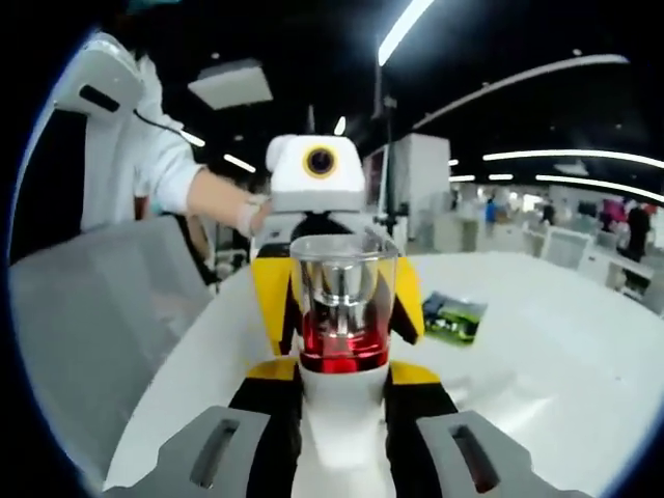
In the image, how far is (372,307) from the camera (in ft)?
0.248

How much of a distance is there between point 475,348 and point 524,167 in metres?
4.785

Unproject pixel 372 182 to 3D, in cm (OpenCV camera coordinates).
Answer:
(10.7, -29.3, 81.4)

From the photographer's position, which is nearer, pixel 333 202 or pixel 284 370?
pixel 284 370

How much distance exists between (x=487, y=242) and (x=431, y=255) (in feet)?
7.534

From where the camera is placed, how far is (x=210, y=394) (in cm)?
16.3

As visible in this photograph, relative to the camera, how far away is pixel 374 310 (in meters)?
0.076

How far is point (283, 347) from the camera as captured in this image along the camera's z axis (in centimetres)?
9.2

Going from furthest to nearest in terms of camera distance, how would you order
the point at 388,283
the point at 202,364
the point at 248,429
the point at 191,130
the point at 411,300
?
the point at 191,130
the point at 202,364
the point at 411,300
the point at 388,283
the point at 248,429

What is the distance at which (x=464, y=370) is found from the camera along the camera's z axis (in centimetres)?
20.7

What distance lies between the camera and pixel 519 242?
1.953 meters

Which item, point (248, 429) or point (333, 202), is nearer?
point (248, 429)

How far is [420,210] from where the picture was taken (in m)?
4.263

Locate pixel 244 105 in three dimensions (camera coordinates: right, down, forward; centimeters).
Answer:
(-157.1, -236.2, 252.5)

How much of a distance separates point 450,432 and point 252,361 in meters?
0.244

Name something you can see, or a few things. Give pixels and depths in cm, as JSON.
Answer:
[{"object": "bottle", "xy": [339, 358], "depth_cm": 7.6}, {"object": "green packet", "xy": [452, 314], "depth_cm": 33.3}]

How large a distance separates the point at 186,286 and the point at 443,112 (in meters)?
4.315

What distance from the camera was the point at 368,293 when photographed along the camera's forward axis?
74 mm
